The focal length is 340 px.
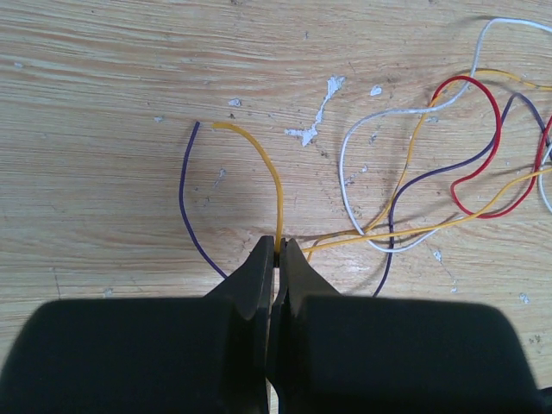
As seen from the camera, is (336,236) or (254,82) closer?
(254,82)

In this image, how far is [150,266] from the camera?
0.542ft

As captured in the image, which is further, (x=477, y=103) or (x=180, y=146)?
(x=477, y=103)

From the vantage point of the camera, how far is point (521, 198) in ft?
0.70

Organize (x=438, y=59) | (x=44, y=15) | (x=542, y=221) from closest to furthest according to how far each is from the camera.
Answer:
(x=44, y=15)
(x=438, y=59)
(x=542, y=221)

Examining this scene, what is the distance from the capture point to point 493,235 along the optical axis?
218 millimetres

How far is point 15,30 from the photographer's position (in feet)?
0.44

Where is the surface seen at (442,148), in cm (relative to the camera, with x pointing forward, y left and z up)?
(19.5, -9.7, 3.4)

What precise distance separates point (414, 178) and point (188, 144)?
12.7cm

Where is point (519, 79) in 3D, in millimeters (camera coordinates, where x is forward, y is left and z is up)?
(200, -146, 77)

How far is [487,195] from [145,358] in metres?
0.23

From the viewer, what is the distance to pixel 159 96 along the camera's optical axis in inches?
5.96

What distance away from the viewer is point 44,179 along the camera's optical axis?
146 mm

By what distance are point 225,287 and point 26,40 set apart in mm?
133

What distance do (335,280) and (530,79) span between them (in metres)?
0.17

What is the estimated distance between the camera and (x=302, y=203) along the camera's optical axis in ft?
0.59

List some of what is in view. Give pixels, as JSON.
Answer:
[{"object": "wires", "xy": [417, 179]}]

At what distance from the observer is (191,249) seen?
169mm
